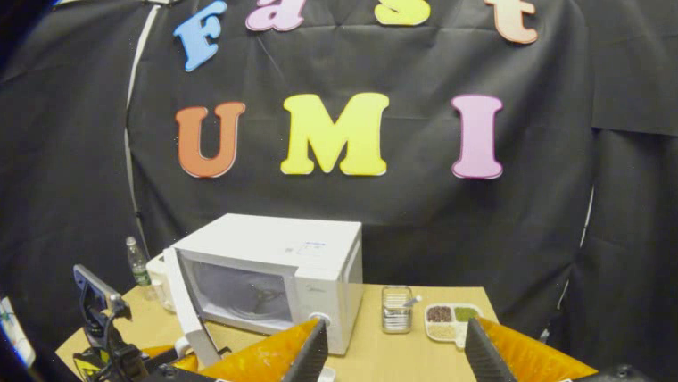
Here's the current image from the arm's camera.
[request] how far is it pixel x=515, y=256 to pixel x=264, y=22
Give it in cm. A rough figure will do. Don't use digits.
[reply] One hundred thirty-seven centimetres.
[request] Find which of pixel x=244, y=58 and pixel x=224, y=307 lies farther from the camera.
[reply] Pixel x=244, y=58.
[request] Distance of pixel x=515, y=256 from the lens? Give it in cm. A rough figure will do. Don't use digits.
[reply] Eighty-four centimetres.
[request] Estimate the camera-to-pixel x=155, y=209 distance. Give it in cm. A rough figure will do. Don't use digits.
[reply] One hundred eight centimetres.
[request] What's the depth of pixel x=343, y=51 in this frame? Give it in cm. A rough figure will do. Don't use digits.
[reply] Eighty-nine centimetres.
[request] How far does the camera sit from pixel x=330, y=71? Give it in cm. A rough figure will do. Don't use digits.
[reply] Ninety-one centimetres.
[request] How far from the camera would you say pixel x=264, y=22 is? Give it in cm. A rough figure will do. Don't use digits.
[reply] Eighty-nine centimetres.
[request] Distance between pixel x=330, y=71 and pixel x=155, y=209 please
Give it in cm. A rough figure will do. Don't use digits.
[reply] Ninety-seven centimetres.
